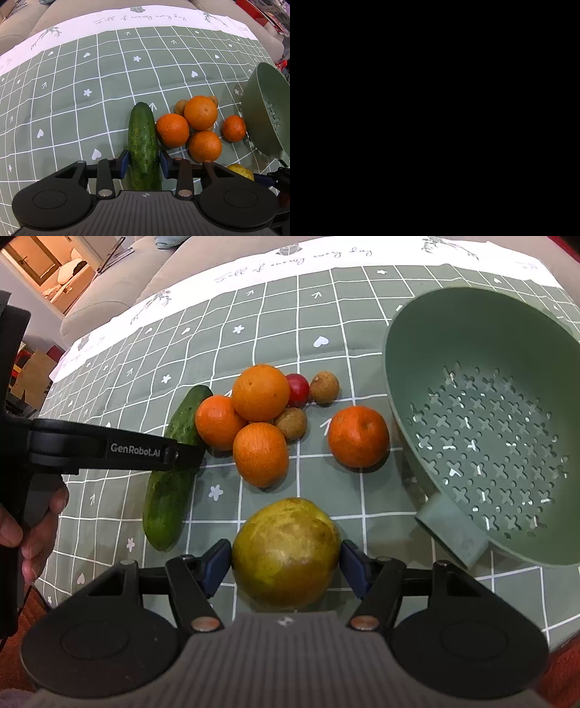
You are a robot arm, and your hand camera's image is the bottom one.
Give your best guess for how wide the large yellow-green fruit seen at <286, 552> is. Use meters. Probably around 0.05 m.
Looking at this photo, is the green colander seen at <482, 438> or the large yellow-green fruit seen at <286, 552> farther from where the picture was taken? The green colander.
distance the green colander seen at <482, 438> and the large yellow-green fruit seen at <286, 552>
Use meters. Close to 0.18 m.
